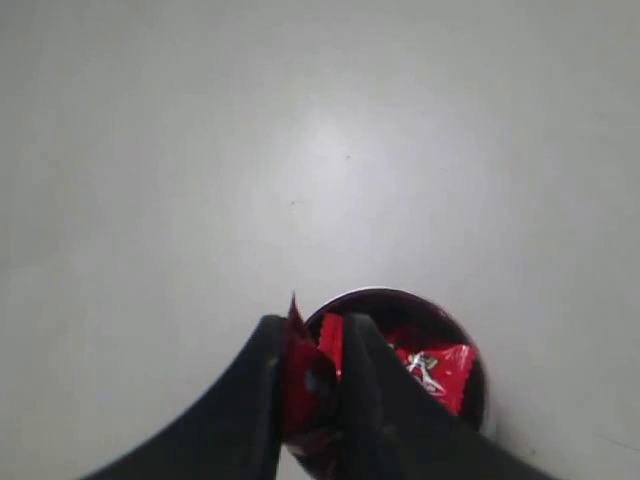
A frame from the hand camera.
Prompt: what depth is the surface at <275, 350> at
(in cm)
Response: 9.6

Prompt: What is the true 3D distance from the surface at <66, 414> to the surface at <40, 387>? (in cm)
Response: 2.5

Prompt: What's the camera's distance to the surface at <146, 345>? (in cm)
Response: 27.1

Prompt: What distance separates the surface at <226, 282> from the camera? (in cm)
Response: 27.5

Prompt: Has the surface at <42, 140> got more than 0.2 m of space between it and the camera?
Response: yes

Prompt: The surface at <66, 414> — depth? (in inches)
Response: 10.4

